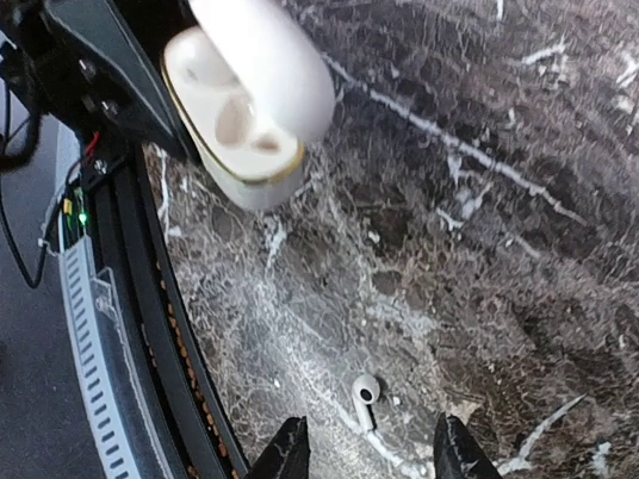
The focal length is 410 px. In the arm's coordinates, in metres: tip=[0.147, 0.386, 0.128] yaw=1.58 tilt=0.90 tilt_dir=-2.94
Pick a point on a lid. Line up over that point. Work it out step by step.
Lid: pixel (277, 63)
Where the gripper would land: (425, 419)
Offset right in the image ~ -0.006 m
Offset up in the image ~ 0.070 m
Image right, in the arm's axes = (cos(yaw), sin(yaw)) = (cos(1.58), sin(1.58)) = (-0.009, 1.000)
Image up, in the arm's axes = (-sin(yaw), cos(yaw)) = (-1.000, -0.009)
Move = offset right * image right + offset up * image up = -0.006 * (-0.009, 1.000) + 0.070 * (-1.000, -0.009) = (-0.070, -0.007) m
Target = tip + move = (0.147, 0.386) + (-0.070, -0.007) = (0.077, 0.379) m
Distance to move = sqrt((-0.070)**2 + (-0.007)**2) = 0.070 m
Lined up before the move (within 0.02 m)? 0.070 >= 0.02, so no
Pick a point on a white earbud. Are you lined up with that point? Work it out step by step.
White earbud: pixel (366, 389)
Where the gripper would land: (425, 419)
Offset right in the image ~ -0.028 m
Offset up in the image ~ 0.016 m
Image right, in the arm's axes = (cos(yaw), sin(yaw)) = (cos(1.58), sin(1.58)) = (-0.009, 1.000)
Image up, in the arm's axes = (-sin(yaw), cos(yaw)) = (-1.000, -0.009)
Move = offset right * image right + offset up * image up = -0.028 * (-0.009, 1.000) + 0.016 * (-1.000, -0.009) = (-0.016, -0.028) m
Target = tip + move = (0.147, 0.386) + (-0.016, -0.028) = (0.131, 0.358) m
Distance to move = sqrt((-0.016)**2 + (-0.028)**2) = 0.032 m
Lined up (within 0.02 m)? 0.032 >= 0.02, so no
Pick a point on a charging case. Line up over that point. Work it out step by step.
Charging case: pixel (247, 79)
Where the gripper would land: (425, 419)
Offset right in the image ~ -0.013 m
Offset up in the image ~ 0.069 m
Image right, in the arm's axes = (cos(yaw), sin(yaw)) = (cos(1.58), sin(1.58)) = (-0.009, 1.000)
Image up, in the arm's axes = (-sin(yaw), cos(yaw)) = (-1.000, -0.009)
Move = offset right * image right + offset up * image up = -0.013 * (-0.009, 1.000) + 0.069 * (-1.000, -0.009) = (-0.069, -0.014) m
Target = tip + move = (0.147, 0.386) + (-0.069, -0.014) = (0.078, 0.372) m
Distance to move = sqrt((-0.069)**2 + (-0.014)**2) = 0.070 m
Lined up before the move (within 0.02 m)? 0.070 >= 0.02, so no
